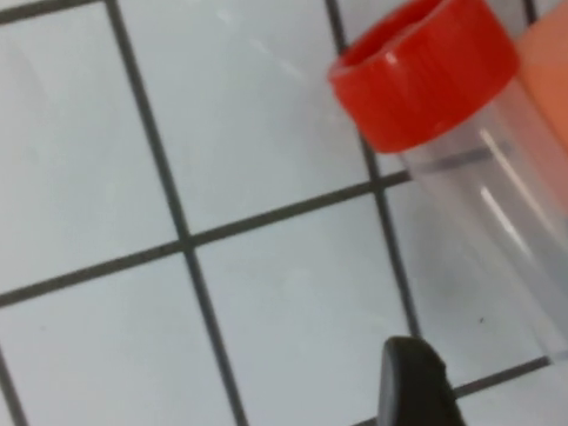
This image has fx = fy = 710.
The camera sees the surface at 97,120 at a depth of 0.13 m.
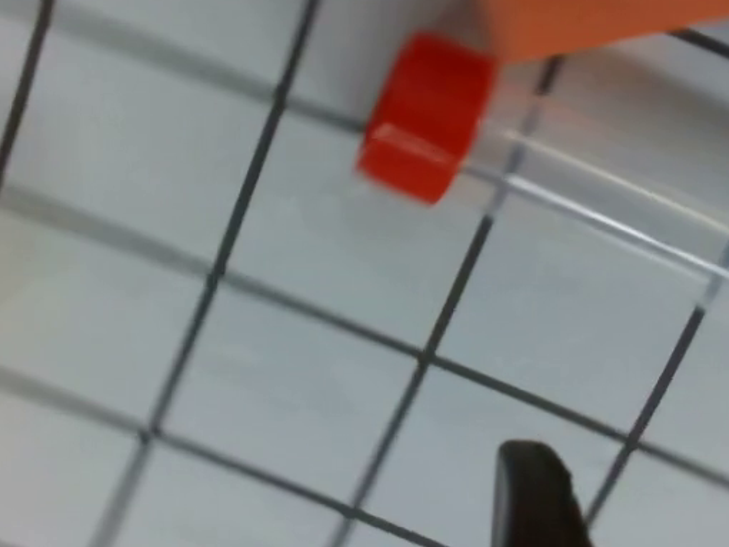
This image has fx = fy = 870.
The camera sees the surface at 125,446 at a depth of 0.18 m.
